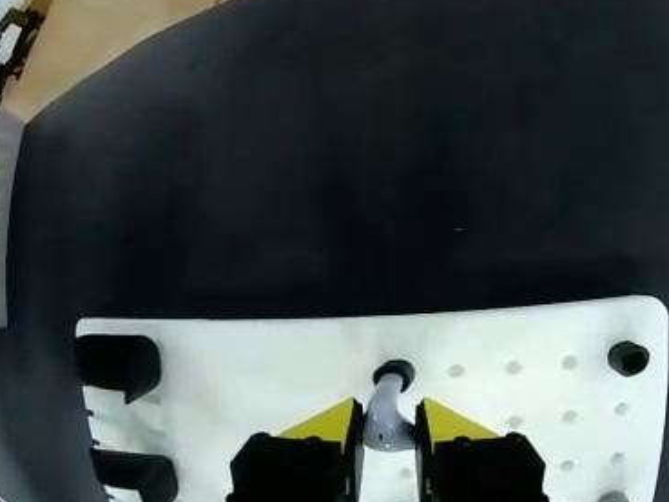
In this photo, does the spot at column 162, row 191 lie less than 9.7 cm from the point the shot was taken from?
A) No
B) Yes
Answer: A
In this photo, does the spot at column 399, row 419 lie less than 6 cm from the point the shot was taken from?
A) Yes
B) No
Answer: B
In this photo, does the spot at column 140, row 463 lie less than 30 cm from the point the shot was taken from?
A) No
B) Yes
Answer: B
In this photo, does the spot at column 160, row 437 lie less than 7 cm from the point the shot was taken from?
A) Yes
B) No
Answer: B
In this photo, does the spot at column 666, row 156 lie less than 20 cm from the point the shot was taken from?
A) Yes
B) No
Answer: A
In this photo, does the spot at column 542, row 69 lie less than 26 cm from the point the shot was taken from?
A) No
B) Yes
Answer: B
